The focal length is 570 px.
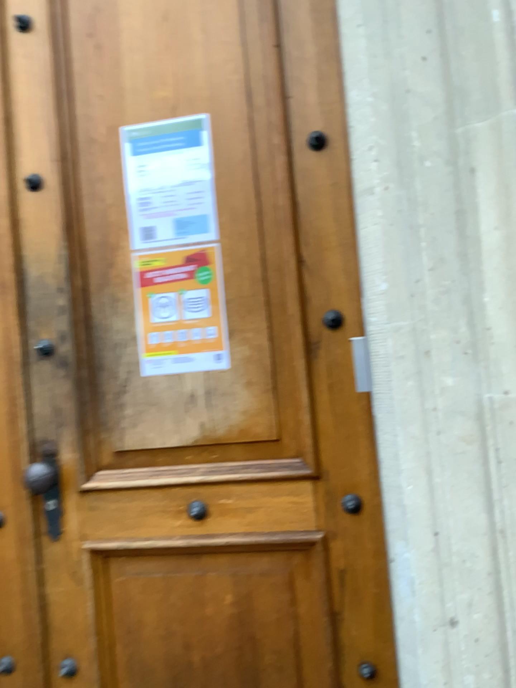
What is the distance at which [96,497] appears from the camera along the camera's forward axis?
1.37 meters

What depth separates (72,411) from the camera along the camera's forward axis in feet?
4.55

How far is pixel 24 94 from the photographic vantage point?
142 cm

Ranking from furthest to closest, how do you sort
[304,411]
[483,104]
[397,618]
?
[304,411]
[397,618]
[483,104]

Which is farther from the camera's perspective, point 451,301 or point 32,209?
point 32,209

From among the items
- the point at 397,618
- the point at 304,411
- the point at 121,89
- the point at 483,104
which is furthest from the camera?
the point at 121,89

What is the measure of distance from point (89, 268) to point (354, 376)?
75 centimetres

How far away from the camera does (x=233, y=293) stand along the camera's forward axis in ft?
4.36

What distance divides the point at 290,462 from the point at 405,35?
87cm

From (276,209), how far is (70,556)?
0.96 m

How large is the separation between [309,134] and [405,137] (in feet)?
1.48

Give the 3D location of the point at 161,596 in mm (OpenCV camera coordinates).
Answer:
(-226, 616, 1344)

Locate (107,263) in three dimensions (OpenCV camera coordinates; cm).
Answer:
(-37, -18, 139)

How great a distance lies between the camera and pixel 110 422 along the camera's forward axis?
4.51 ft

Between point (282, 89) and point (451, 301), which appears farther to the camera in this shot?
point (282, 89)

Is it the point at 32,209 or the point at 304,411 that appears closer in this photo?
the point at 304,411

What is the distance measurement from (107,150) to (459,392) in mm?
1031

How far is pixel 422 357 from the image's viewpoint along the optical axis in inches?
34.2

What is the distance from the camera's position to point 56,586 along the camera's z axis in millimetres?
1376

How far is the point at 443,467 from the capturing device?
85 centimetres

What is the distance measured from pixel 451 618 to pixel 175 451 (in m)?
0.71

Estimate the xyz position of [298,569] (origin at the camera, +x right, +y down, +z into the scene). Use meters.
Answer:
(0.09, 0.53, 1.29)

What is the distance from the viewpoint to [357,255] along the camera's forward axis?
3.02 feet
